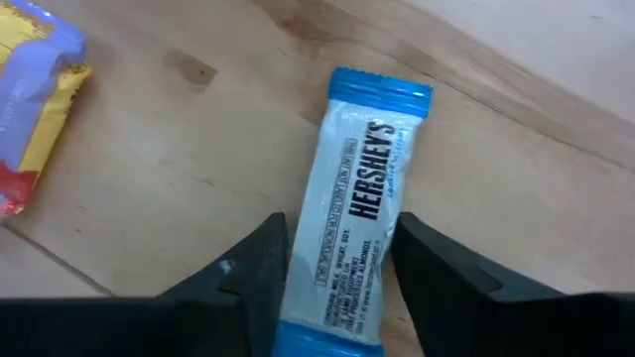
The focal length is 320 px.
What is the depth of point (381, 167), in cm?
9.7
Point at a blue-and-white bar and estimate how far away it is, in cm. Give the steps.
Location: (357, 212)
Opposite edges: (302, 210), (393, 228)
Span in pixels = sqrt((393 - 302)^2 + (228 - 210)^2) = 93 px
Actual span: about 2.8 cm
Depth = focal length * actual span / span in pixels = 320 * 2.8 / 93 = 9.6 cm
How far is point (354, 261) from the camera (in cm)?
9.3
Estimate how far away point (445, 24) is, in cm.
11.7
